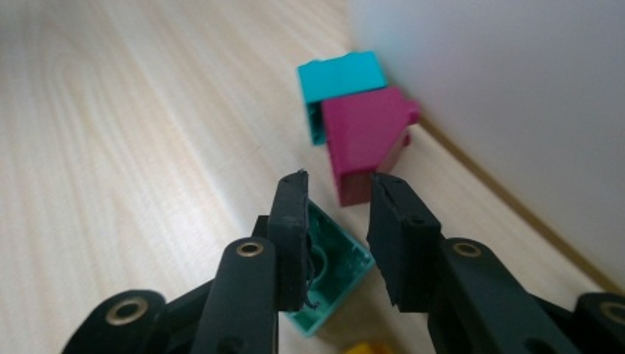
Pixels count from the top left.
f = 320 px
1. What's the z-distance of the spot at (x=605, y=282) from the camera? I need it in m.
0.109 m
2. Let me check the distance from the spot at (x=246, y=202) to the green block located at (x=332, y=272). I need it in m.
0.050 m
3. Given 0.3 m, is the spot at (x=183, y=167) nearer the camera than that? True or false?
true
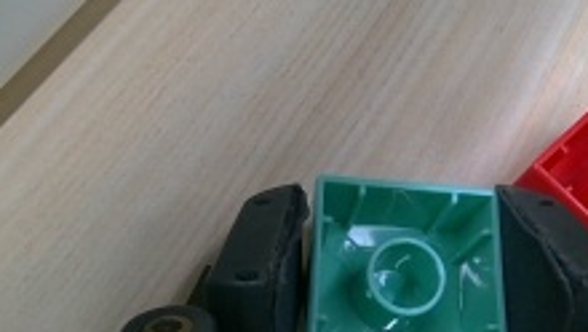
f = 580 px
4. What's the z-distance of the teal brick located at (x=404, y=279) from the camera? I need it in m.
0.094 m
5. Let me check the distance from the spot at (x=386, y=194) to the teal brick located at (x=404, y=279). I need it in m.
0.015 m
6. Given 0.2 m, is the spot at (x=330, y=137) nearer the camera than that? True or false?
true
